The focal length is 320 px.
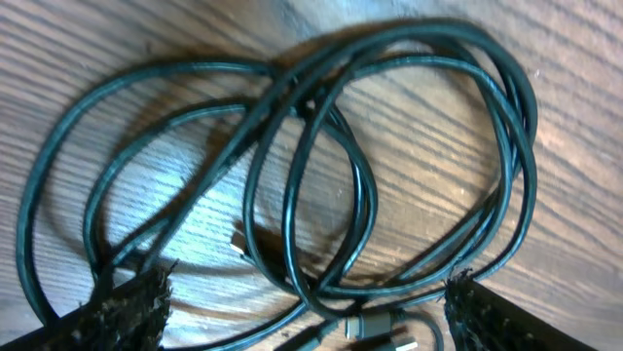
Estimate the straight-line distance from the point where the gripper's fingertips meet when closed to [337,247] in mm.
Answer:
57

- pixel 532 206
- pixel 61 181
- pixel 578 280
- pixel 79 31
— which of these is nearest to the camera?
pixel 79 31

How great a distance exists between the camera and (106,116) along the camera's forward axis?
0.354 ft

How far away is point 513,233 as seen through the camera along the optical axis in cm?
16.6

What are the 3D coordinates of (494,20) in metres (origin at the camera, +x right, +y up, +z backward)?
(0.066, 0.056, -0.113)

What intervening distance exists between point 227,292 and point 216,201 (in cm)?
5.3

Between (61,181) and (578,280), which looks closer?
(61,181)

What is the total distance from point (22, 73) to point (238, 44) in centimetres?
6.7

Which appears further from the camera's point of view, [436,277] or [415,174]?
[436,277]

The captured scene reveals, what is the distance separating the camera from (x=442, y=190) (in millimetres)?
145

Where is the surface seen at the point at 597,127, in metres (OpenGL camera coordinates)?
(0.130, 0.022, -0.143)

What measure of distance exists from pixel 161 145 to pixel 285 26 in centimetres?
6.1

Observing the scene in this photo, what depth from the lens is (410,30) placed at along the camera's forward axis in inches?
4.18

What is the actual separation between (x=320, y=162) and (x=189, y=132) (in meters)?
0.051

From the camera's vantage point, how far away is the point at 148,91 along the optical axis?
10.6 centimetres

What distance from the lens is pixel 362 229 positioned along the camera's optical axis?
0.143 m

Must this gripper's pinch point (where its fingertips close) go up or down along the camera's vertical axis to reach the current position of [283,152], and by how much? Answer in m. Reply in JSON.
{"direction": "up", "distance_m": 0.043}

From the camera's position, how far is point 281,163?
12.6 centimetres

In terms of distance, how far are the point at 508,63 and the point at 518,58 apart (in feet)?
0.034

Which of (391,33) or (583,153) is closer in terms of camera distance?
(391,33)

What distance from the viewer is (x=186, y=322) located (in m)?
0.159

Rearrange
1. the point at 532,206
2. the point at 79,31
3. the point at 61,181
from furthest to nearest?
the point at 532,206
the point at 61,181
the point at 79,31

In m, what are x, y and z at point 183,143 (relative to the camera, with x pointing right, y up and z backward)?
(-0.048, 0.012, -0.117)

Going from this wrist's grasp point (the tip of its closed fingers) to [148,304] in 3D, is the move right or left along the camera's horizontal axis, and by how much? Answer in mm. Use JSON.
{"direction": "left", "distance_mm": 42}

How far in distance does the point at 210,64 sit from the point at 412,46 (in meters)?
0.071

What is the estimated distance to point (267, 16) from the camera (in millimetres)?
101

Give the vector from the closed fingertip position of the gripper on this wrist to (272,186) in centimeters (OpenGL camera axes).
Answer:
(-1.6, 2.9, -3.5)
